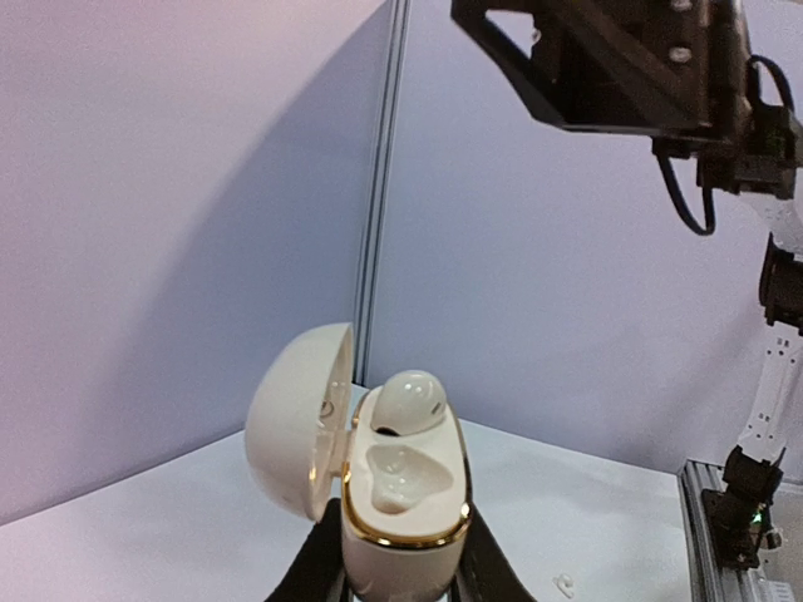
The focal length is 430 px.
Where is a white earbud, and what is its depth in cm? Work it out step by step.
Position in the image: (410, 404)
Edge pixels: (375, 403), (446, 403)
Apparent size = 446 − 375 = 71 px
Physical size ≈ 1.4 cm
Distance = focal length × physical size ÷ apparent size = 430 × 1.4 ÷ 71 = 8.5 cm
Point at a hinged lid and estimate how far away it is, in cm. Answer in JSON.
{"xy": [299, 406], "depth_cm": 7.4}
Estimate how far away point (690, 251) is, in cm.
63.3
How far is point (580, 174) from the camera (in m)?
0.715
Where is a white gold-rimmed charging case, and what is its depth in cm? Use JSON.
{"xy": [405, 508], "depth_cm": 6.4}
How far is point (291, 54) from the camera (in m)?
0.608
